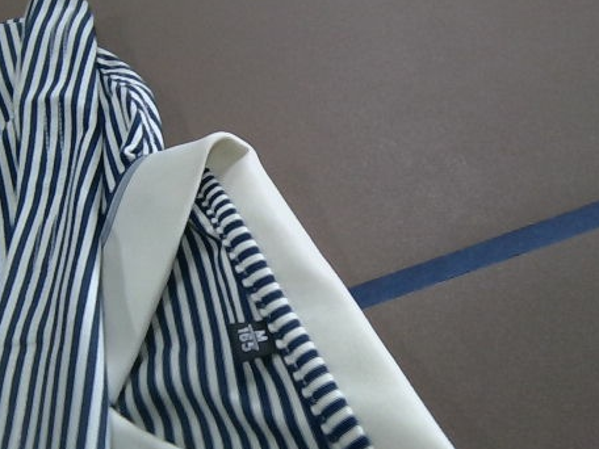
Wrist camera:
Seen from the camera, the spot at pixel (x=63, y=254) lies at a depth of 24cm.
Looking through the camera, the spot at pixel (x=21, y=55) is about 31cm away.
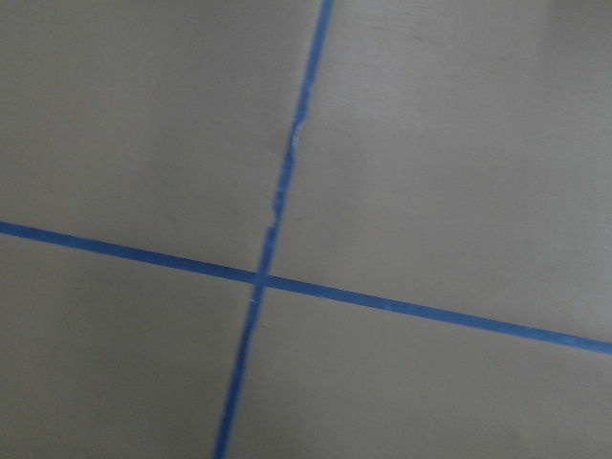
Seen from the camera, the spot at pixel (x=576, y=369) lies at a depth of 40cm.
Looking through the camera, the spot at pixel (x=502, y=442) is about 38cm away.
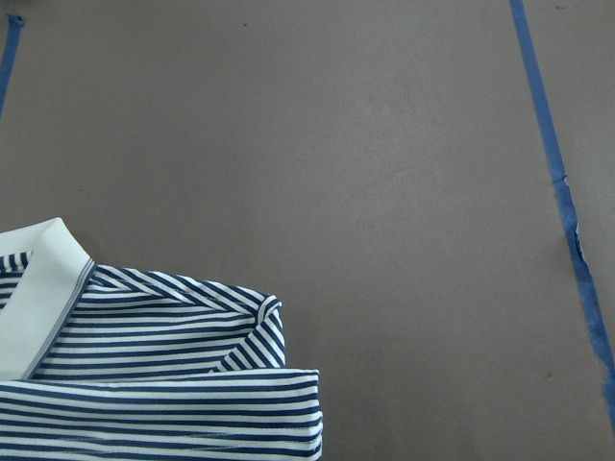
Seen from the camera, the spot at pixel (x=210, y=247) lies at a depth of 29cm.
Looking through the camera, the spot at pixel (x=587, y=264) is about 28cm away.
